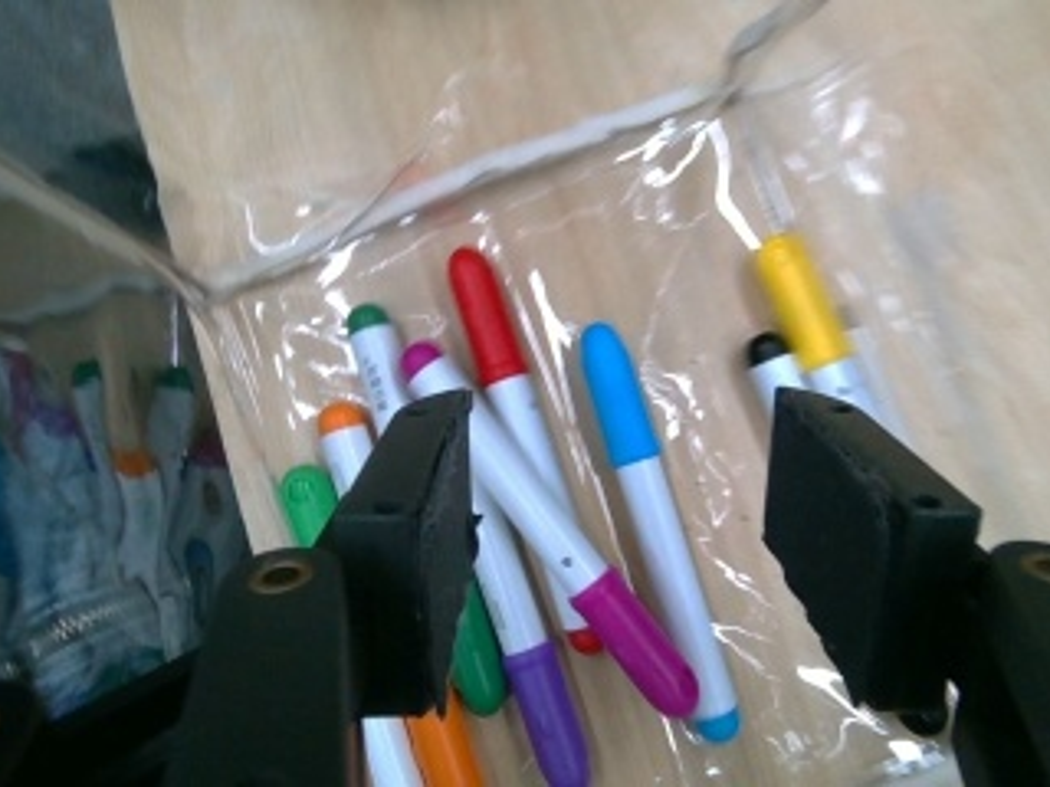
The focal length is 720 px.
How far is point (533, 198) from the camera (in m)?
0.251
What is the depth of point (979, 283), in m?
0.250
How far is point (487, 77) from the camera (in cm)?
25.8
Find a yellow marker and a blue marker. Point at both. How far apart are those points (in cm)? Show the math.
Yellow marker: at (808, 303), depth ≈ 23.0 cm
Blue marker: at (648, 500), depth ≈ 22.5 cm
Difference across the image ≈ 8.2 cm
Depth difference = 23.0 - 22.5 = 0.5 cm
Total distance = √(difference across the image² + depth difference²) = √(8.2² + 0.5²) = 8.2 cm
